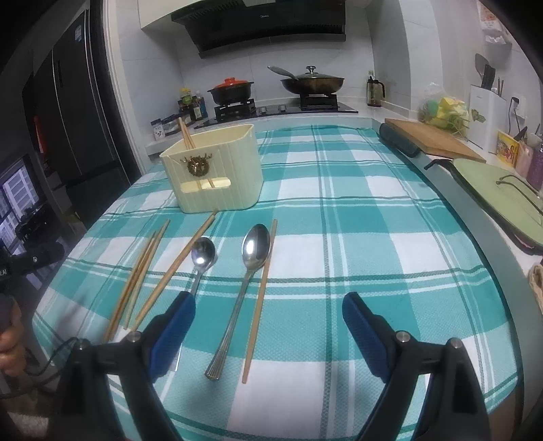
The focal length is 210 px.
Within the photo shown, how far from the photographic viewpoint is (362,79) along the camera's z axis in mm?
938

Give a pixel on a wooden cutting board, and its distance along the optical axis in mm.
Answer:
[434, 139], 364 mm

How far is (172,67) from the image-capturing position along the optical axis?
2.999 ft

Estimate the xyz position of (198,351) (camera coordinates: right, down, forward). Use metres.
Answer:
(-0.071, 0.121, 0.182)

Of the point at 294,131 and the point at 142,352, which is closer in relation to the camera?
the point at 142,352

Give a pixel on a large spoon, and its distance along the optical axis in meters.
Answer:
(253, 257), 0.259 meters

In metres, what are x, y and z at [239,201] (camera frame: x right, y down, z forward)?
(-0.049, -0.057, 0.355)

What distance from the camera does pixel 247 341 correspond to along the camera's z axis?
18.8 centimetres

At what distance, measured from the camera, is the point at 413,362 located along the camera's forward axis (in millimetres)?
52

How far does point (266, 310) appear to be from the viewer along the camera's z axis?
0.700 feet

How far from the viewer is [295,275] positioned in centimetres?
24.3

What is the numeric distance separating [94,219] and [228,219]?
1.50 meters

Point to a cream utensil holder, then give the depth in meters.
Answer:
(213, 169), 0.317 meters

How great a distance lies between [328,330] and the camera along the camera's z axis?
0.18 m

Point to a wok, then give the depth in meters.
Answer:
(312,83), 0.740 meters

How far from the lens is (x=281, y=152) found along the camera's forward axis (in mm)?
563

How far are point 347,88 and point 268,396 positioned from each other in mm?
1462

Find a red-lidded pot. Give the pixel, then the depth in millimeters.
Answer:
[230,90], 846 millimeters

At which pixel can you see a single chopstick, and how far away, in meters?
(259,301), 0.222 meters

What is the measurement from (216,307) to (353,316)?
170mm

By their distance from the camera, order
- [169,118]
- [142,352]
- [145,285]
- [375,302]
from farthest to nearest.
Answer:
1. [169,118]
2. [145,285]
3. [375,302]
4. [142,352]

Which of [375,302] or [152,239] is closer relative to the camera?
[375,302]

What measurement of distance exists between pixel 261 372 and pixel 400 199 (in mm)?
355
